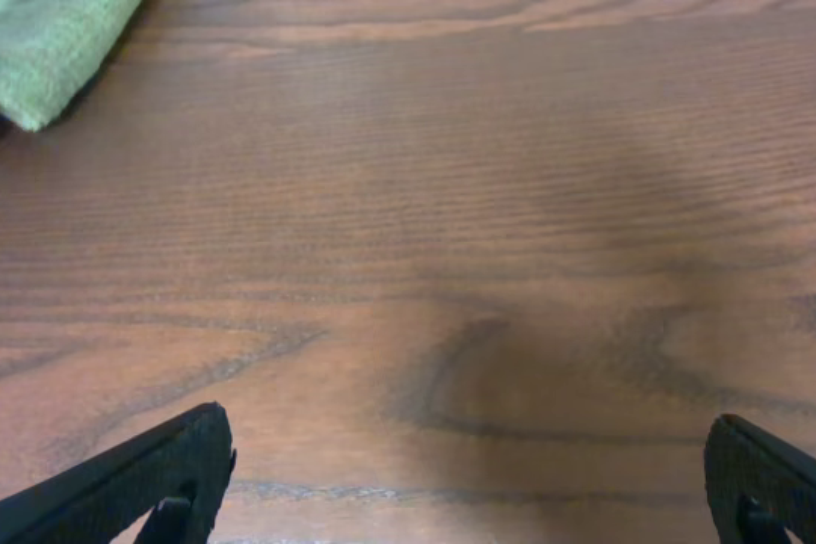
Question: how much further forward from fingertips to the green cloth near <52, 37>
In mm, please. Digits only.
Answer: 228

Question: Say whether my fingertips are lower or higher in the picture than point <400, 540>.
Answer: higher

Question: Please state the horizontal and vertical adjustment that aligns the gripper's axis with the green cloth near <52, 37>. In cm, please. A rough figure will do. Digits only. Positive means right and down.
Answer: [-23, -8]

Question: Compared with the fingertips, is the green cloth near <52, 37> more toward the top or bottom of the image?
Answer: top

